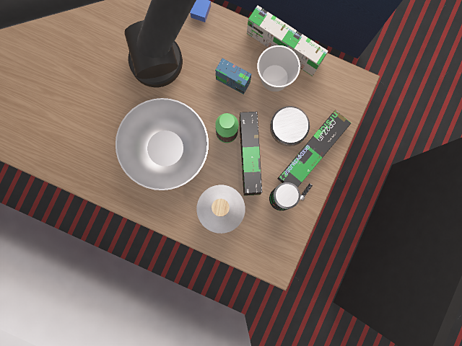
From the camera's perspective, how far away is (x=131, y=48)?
4.120 feet

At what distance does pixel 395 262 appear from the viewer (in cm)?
167.2

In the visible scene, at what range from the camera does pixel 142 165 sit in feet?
4.405

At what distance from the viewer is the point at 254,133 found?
127.9 cm

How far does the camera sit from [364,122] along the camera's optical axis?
225.9 cm

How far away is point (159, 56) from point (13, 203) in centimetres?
122.9

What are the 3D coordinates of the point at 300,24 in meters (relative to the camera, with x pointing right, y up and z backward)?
(0.248, 0.530, -2.197)

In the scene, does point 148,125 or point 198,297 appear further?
point 198,297

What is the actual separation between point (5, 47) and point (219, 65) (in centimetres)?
49.1

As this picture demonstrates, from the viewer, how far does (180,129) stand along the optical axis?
1.357 m

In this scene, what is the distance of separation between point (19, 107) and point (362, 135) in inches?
51.12

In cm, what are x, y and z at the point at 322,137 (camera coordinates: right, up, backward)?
(19.6, 7.7, -132.7)

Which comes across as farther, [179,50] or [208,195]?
[179,50]

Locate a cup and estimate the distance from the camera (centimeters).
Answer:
(278, 68), 137.6 centimeters

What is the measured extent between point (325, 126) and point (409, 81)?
3.526 feet

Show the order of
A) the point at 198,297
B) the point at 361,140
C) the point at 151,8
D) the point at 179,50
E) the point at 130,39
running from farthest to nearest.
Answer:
the point at 361,140, the point at 198,297, the point at 179,50, the point at 130,39, the point at 151,8

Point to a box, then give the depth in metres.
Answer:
(286, 37), 1.286 metres

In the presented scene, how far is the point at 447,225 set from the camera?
140.2 centimetres

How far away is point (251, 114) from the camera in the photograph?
1282 millimetres
